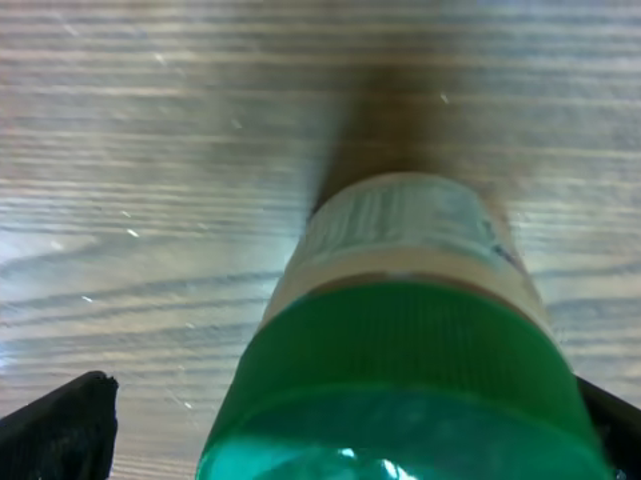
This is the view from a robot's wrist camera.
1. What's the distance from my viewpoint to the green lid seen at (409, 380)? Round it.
0.06 metres, roughly.
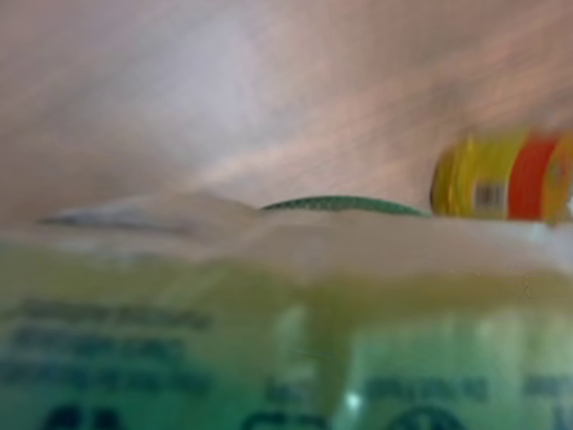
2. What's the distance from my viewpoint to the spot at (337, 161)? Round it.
0.31 metres, roughly.
